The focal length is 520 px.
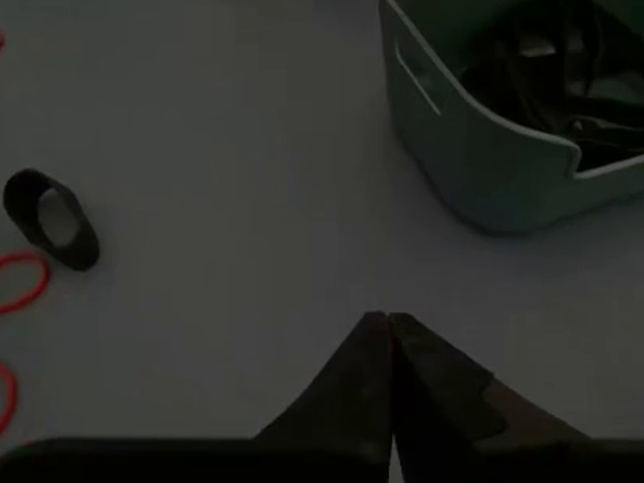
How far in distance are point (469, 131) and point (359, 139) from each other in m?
0.10

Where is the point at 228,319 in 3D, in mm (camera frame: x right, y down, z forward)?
(-40, 33, 223)

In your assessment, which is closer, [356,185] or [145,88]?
[356,185]

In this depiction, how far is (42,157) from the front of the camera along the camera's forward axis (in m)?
0.28

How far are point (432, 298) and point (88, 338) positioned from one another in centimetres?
14.8

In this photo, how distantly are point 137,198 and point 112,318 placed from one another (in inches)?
2.60

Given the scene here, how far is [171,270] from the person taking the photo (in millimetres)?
238

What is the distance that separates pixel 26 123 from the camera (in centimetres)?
29.5

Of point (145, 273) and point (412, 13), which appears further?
point (412, 13)

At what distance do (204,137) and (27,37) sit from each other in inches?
6.17

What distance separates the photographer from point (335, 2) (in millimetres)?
359

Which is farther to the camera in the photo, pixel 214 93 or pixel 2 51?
pixel 2 51

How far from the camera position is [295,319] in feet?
0.73

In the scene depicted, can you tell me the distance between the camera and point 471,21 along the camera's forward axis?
287mm

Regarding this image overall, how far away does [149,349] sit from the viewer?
216 millimetres

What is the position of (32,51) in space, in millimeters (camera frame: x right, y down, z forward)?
(-182, -120, 332)

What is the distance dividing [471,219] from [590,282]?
0.06 m

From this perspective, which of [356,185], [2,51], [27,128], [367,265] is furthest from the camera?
[2,51]

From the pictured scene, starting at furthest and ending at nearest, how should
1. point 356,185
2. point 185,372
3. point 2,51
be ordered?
point 2,51
point 356,185
point 185,372

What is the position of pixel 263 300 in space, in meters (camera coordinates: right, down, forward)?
(-0.025, 0.026, 0.228)

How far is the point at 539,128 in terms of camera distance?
0.834ft

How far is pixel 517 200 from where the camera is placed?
20.9 cm

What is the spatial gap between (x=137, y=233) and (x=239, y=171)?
0.06m
